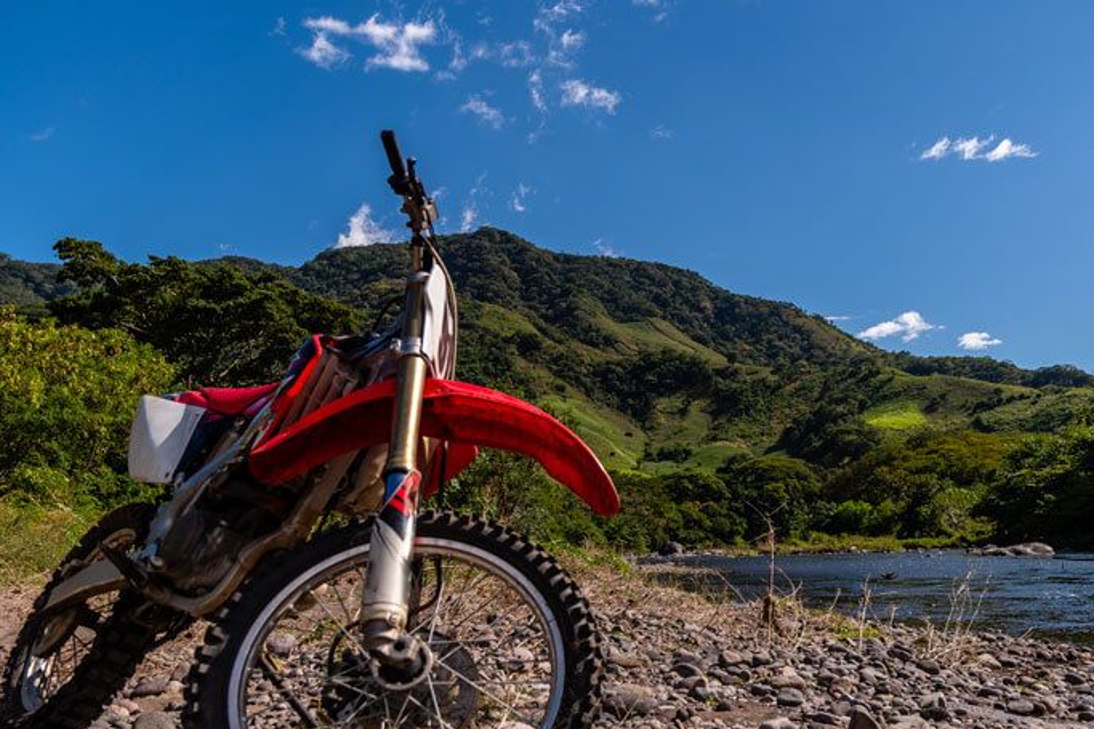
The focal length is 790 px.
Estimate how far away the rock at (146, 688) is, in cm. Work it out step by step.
Endpoints: (127, 693), (168, 688)
Actual size ~ 23.8 cm
Apparent size = sqrt((168 - 127)**2 + (693 - 688)**2) = 41 px
Distance = focal length * actual size / apparent size = 790 * 23.8 / 41 = 458.6 cm
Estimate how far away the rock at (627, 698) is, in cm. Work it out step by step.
Endpoints: (603, 702), (656, 698)
Actual size ~ 30.6 cm
Apparent size = sqrt((656 - 603)**2 + (702 - 698)**2) = 53 px
Distance = focal length * actual size / apparent size = 790 * 30.6 / 53 = 456.1 cm
